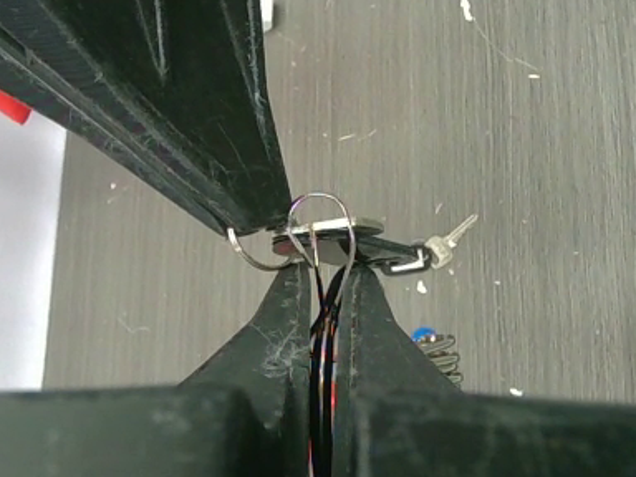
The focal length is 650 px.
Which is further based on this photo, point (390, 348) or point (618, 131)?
point (618, 131)

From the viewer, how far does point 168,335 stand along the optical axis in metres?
0.681

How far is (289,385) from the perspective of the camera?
3.24 inches

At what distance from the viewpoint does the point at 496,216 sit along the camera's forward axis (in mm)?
488

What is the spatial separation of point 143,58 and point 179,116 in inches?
0.49

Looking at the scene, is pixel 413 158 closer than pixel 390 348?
No

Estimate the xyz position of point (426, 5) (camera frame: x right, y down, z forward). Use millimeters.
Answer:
(93, -200, 544)

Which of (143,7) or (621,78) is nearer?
(143,7)

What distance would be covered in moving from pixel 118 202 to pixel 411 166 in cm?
38.1

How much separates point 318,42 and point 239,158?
0.509 meters

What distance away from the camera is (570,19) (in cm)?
47.0

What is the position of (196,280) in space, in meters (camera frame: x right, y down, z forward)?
(-0.123, 0.042, 0.667)

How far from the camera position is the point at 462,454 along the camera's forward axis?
3.4 centimetres

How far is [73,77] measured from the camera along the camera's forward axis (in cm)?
11.3

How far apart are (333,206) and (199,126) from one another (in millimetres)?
453

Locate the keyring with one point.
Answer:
[320, 207]

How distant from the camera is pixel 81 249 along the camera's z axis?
0.787 m

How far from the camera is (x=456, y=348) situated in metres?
0.495
